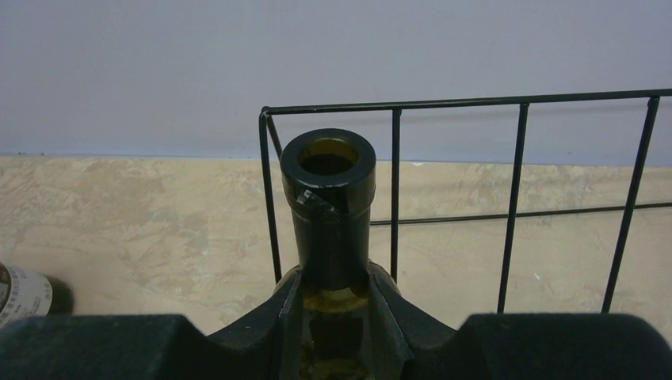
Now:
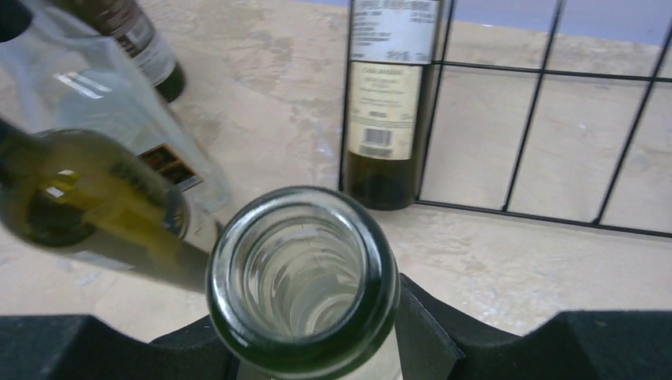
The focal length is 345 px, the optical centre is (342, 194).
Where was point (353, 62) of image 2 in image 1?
hidden
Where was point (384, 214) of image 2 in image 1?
out of view
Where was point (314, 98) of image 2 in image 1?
[245, 296]
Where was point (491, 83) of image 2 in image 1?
[437, 238]
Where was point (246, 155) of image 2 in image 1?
out of view
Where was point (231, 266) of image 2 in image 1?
moved
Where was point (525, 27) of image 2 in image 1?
[455, 161]
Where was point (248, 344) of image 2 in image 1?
on the gripper
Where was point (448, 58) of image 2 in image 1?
[386, 214]
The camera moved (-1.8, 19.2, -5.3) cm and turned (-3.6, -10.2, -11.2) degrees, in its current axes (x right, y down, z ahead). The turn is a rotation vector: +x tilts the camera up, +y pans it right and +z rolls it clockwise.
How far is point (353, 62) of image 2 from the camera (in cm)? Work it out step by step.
Match in image 1: hidden, so can't triangulate
Depth ≈ 29.1 cm
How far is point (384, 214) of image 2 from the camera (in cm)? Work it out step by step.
Match in image 1: out of view, so can't triangulate
Depth ≈ 37.0 cm
